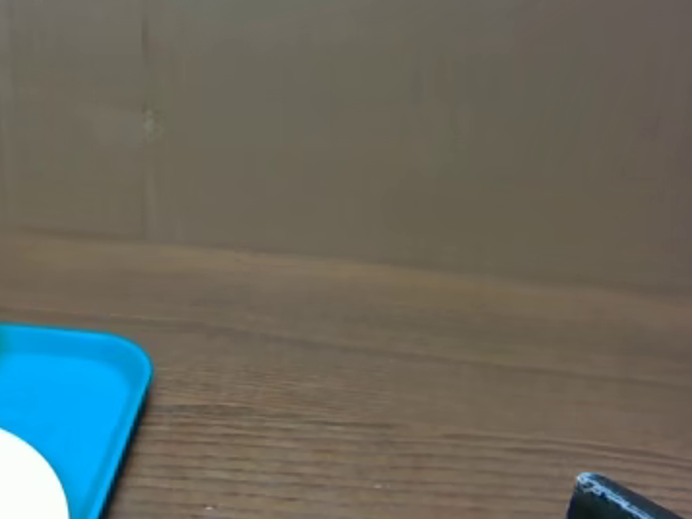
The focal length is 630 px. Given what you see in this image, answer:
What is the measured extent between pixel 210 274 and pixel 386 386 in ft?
0.696

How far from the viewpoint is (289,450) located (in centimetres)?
36.6

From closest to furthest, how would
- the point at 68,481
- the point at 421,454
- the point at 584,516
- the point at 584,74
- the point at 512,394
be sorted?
the point at 584,516
the point at 68,481
the point at 421,454
the point at 512,394
the point at 584,74

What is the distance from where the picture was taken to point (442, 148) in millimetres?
590

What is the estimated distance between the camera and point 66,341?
0.416m

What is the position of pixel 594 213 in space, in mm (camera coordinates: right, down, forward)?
(224, -41, 613)

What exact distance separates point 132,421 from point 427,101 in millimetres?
378

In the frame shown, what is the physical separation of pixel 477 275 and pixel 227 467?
354 millimetres

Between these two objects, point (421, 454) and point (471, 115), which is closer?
point (421, 454)

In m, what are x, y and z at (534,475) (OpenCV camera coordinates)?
(0.107, 0.125, 0.376)

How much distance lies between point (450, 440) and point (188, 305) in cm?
23.7

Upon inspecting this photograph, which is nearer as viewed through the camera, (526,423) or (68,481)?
(68,481)

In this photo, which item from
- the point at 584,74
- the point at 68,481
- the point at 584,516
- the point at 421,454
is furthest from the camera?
the point at 584,74

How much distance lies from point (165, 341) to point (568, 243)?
0.389m

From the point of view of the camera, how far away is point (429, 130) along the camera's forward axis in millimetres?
585

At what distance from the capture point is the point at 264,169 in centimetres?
59.9

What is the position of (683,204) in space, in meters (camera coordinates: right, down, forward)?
(0.298, -0.049, 0.608)

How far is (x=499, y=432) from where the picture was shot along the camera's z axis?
0.409 metres

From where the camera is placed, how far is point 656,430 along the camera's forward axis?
0.431 metres

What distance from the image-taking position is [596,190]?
0.604 metres

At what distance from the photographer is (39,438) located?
0.341 metres

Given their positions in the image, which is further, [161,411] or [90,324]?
[90,324]

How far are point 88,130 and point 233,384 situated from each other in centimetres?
31.9
